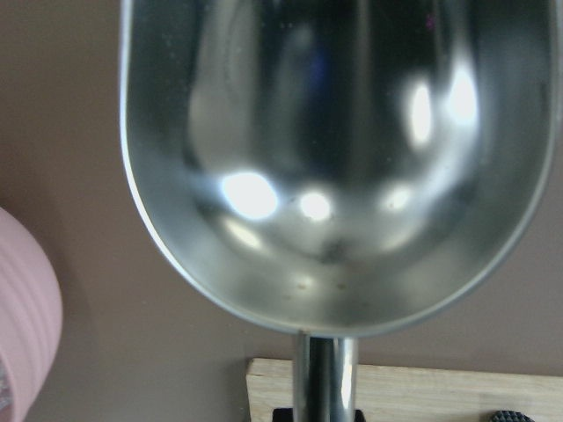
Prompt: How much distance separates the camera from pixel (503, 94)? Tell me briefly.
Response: The distance between the lens and pixel (503, 94) is 10.0 centimeters.

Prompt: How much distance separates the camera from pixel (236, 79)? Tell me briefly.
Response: The distance between the lens and pixel (236, 79) is 11.3 centimeters.

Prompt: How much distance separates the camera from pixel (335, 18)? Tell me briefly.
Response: The distance between the lens and pixel (335, 18) is 10.6 centimeters.

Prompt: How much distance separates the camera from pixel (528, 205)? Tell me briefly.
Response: The distance between the lens and pixel (528, 205) is 9.7 centimeters.

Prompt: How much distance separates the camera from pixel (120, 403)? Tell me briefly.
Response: The distance between the lens and pixel (120, 403) is 36.0 centimeters.

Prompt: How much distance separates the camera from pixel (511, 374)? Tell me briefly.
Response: The distance between the lens and pixel (511, 374) is 27.7 centimeters.

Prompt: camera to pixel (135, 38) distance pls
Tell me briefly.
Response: The photo places pixel (135, 38) at a depth of 10.4 centimeters.

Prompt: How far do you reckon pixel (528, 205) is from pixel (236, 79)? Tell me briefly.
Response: Pixel (528, 205) and pixel (236, 79) sit about 8.1 centimeters from each other.

